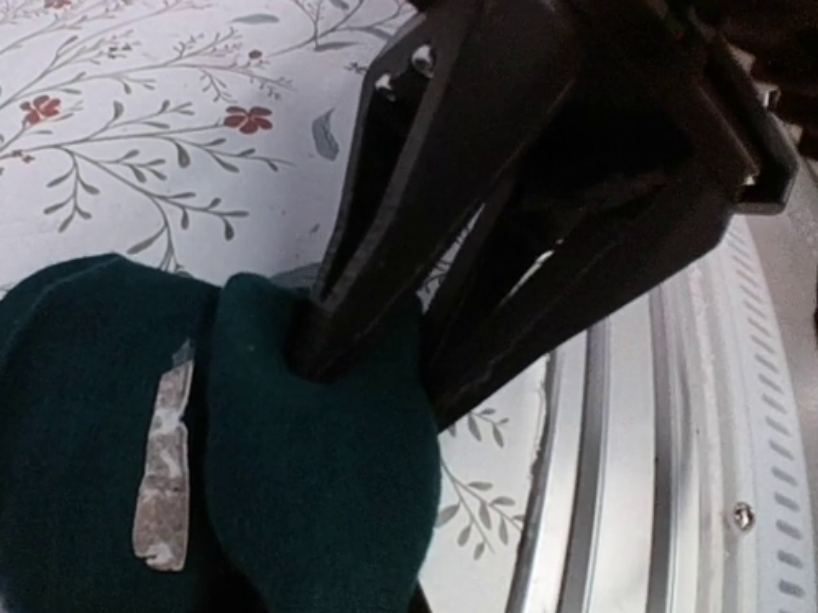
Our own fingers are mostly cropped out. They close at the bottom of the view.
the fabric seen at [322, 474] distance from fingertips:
28 millimeters
